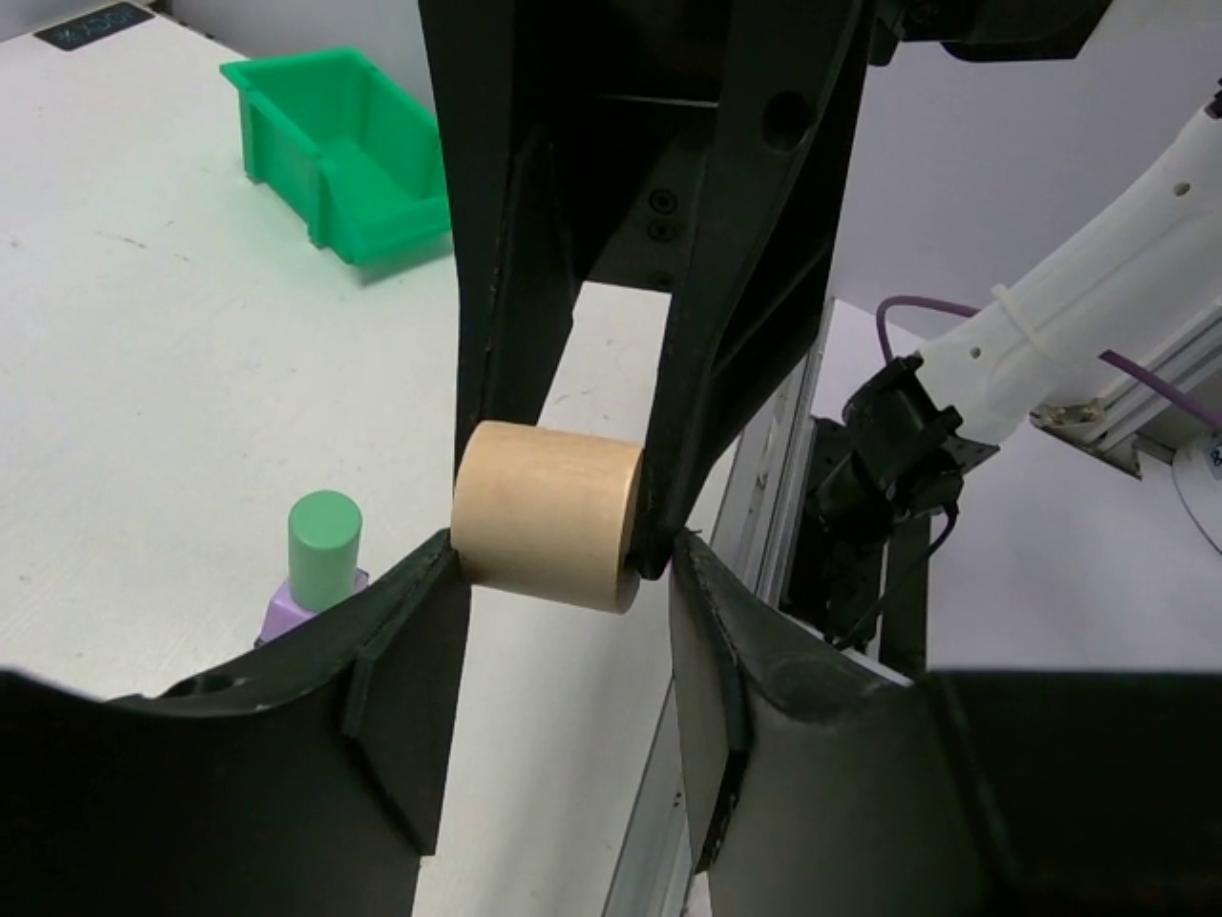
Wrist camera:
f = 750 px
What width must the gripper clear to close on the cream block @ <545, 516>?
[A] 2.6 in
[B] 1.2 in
B
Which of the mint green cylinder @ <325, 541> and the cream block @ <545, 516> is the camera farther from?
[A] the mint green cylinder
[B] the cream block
A
